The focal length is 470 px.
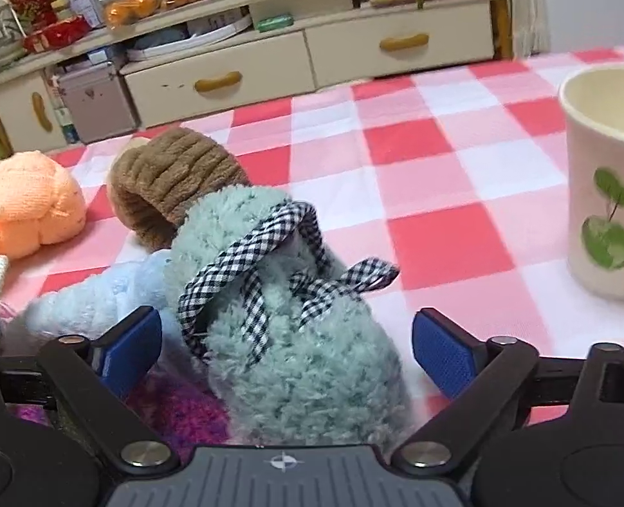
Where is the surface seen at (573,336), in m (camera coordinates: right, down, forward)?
(0.103, 0.035, 0.168)

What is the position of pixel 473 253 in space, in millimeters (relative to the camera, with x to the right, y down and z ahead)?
(76, 1, 217)

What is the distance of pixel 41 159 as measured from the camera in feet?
0.909

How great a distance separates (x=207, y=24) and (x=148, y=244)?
3.913ft

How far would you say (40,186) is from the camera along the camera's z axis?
0.873 feet

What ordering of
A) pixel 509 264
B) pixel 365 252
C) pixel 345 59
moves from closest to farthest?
pixel 509 264
pixel 365 252
pixel 345 59

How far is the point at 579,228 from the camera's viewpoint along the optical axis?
0.560ft

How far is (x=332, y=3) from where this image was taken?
116.9cm

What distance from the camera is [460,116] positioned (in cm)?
32.1

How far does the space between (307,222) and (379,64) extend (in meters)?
1.221

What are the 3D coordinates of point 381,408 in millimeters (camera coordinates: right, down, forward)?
(17, 39, 114)

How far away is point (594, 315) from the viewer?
0.172 m

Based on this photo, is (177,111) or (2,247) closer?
(2,247)

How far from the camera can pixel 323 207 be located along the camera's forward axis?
0.889 ft

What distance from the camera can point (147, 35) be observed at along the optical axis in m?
1.249

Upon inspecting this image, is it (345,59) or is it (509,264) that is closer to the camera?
(509,264)

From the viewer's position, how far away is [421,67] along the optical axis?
123.6 cm

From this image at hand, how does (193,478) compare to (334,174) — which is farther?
(334,174)

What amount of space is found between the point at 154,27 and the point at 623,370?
1.353 metres

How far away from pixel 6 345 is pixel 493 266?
20.7cm

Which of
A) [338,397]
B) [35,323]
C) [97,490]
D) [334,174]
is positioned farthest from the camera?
[334,174]

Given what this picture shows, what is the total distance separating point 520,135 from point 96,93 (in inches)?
50.97

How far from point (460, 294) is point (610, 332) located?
0.068 meters
